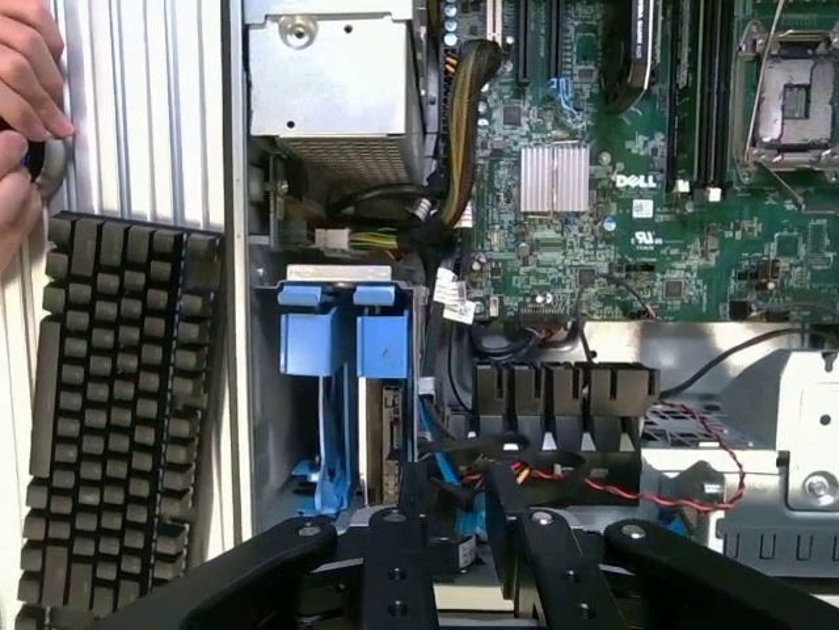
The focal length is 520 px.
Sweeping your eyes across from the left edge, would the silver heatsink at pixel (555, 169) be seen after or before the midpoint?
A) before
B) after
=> B)
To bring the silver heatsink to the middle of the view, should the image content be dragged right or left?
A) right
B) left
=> B)
